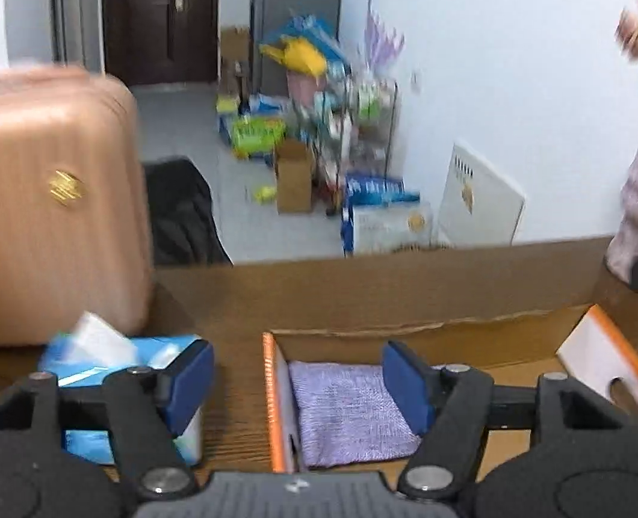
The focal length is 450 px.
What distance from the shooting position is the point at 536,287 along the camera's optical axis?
1.748 ft

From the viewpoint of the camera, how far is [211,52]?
4.011 metres

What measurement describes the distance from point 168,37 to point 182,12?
0.280 metres

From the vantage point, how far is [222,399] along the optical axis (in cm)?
36.6

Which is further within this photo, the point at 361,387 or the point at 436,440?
the point at 361,387

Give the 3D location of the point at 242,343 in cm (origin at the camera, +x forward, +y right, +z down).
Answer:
(42.3, -7.3, 8.2)

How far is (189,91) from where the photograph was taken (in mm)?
3985

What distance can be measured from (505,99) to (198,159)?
6.455 feet

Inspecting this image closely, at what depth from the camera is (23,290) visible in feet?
1.072

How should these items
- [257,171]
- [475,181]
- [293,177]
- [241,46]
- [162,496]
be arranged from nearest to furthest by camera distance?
1. [162,496]
2. [475,181]
3. [293,177]
4. [257,171]
5. [241,46]

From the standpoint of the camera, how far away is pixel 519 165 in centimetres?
114.5

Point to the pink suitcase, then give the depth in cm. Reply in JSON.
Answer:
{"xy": [1, 210], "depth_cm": 28.3}

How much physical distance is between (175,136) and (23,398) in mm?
3162

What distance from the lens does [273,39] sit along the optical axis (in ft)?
8.118

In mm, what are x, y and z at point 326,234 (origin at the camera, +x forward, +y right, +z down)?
(2013, 34, -110)

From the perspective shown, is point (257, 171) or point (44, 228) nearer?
point (44, 228)

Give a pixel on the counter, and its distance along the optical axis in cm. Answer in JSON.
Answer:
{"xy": [236, 379], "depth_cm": 38.6}

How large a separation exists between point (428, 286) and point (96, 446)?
39.3cm

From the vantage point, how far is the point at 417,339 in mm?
374

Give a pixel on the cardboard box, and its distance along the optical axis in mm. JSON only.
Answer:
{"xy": [597, 367], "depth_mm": 368}
